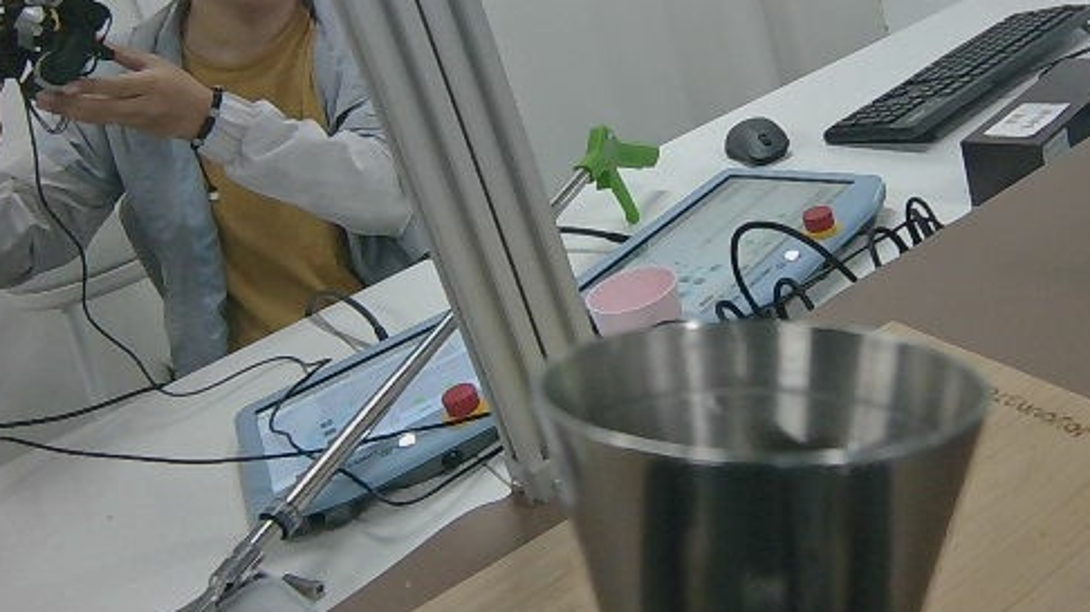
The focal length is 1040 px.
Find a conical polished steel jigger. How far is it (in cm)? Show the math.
Position in the image: (763, 471)
Edge pixels: (573, 516), (949, 516)
Span in pixels = 949 - 573 = 376 px
Actual span ≈ 3.6 cm
Depth = focal length * actual span / span in pixels = 1040 * 3.6 / 376 = 10.0 cm
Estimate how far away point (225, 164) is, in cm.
114.8
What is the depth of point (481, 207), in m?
0.515
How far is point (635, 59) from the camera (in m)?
2.838
